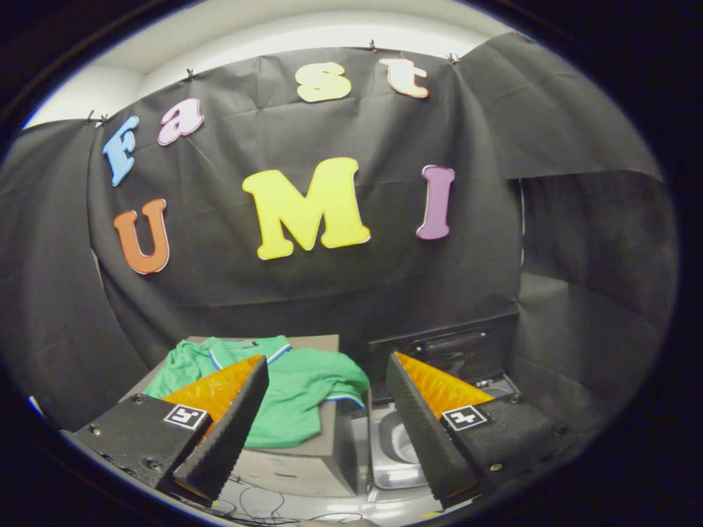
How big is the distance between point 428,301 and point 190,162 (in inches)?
42.86

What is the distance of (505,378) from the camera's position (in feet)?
2.372

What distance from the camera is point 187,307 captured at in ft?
2.544

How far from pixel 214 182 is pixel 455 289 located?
994 millimetres

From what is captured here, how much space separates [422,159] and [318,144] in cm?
36.7

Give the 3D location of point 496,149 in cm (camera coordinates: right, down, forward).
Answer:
(55.8, -48.8, 65.3)

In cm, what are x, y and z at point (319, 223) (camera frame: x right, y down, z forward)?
(-10.4, -15.1, 76.3)

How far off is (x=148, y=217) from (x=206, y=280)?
394mm

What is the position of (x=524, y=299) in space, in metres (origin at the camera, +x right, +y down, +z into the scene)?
(0.676, 0.156, 0.717)

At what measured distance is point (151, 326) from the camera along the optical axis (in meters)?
0.752

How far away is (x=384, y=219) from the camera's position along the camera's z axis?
786 millimetres

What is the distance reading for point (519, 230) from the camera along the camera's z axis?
0.754m

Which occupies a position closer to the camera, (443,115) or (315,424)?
(315,424)

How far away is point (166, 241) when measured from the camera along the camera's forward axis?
2.262 ft

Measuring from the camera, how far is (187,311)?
780mm

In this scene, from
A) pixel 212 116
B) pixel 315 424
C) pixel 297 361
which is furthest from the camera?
pixel 212 116

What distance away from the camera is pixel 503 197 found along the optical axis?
0.736 meters

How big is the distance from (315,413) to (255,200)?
70.9 centimetres

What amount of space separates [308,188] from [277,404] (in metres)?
0.686

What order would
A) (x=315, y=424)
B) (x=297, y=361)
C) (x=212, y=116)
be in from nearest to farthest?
(x=315, y=424), (x=297, y=361), (x=212, y=116)

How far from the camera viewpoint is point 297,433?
0.185m

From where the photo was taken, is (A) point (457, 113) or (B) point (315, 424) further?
(A) point (457, 113)

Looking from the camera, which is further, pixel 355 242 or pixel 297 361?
pixel 355 242
